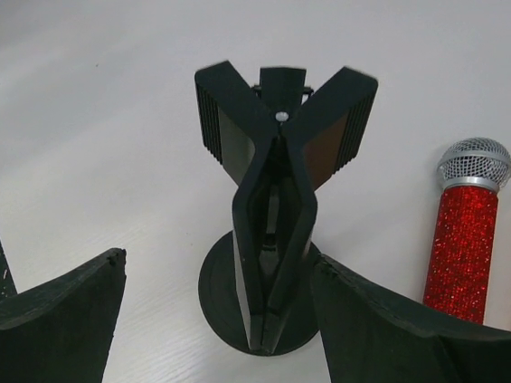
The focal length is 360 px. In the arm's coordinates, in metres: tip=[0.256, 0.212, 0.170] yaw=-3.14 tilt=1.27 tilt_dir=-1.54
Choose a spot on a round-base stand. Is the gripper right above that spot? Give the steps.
Round-base stand: pixel (216, 287)
Where the gripper would land: (235, 308)
Error right in the picture ≈ -0.016 m
Error up in the picture ≈ 0.017 m
Picture right, in the arm's axes = (cos(yaw), sin(yaw)) = (cos(-3.14), sin(-3.14)) = (-1.000, -0.002)
Picture up, in the arm's axes = (-sin(yaw), cos(yaw)) = (0.002, -1.000)
Move = error right × picture right + error up × picture up = -0.016 × (-1.000, -0.002) + 0.017 × (0.002, -1.000) = (0.016, -0.017) m
Goal = tip + move = (0.256, 0.212) + (0.016, -0.017) = (0.272, 0.195) m
Distance to move = √(0.016² + (-0.017)²) = 0.023 m
Lined up (within 0.02 m)? 0.023 ≥ 0.02, so no
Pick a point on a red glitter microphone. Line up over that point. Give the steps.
Red glitter microphone: pixel (473, 171)
Where the gripper would land: (235, 308)
Error right in the picture ≈ 0.186 m
Error up in the picture ≈ 0.098 m
Picture right, in the arm's axes = (cos(yaw), sin(yaw)) = (cos(-3.14), sin(-3.14)) = (-1.000, -0.002)
Picture up, in the arm's axes = (-sin(yaw), cos(yaw)) = (0.002, -1.000)
Move = error right × picture right + error up × picture up = 0.186 × (-1.000, -0.002) + 0.098 × (0.002, -1.000) = (-0.186, -0.098) m
Goal = tip + move = (0.256, 0.212) + (-0.186, -0.098) = (0.070, 0.114) m
Distance to move = √((-0.186)² + (-0.098)²) = 0.210 m
Lined up before the move (within 0.02 m)? 0.210 ≥ 0.02, so no
